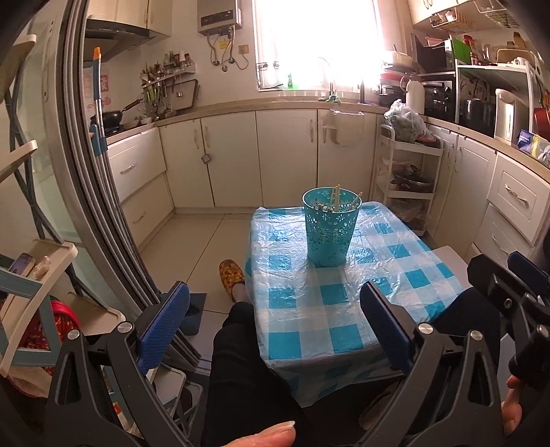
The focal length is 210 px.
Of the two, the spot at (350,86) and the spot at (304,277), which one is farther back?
The spot at (350,86).
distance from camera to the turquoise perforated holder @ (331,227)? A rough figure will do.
42 cm.
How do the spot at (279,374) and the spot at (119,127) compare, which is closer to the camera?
The spot at (279,374).
